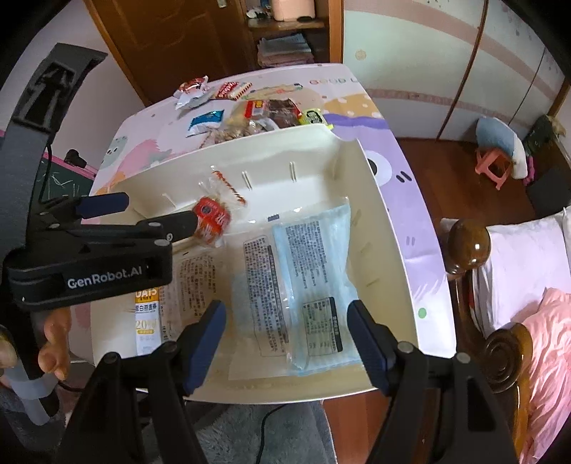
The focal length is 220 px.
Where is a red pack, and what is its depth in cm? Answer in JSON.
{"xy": [211, 222], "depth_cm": 22.4}
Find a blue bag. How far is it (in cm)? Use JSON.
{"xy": [313, 285], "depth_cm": 16.9}
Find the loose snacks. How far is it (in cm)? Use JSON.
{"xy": [249, 117], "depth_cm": 29.4}
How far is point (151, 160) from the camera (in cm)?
34.4
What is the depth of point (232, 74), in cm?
109.1
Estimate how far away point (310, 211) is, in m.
0.196
